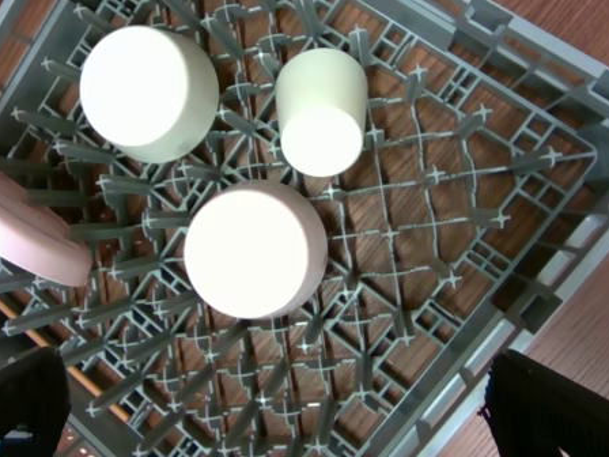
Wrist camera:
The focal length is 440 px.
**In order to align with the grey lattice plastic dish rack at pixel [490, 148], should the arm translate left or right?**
Right.

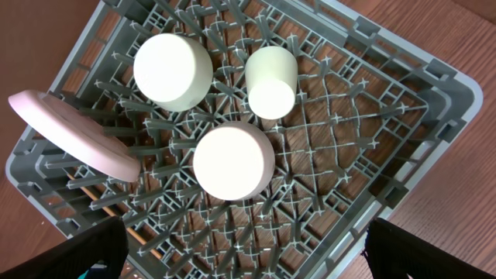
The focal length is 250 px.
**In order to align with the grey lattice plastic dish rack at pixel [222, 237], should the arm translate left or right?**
Left.

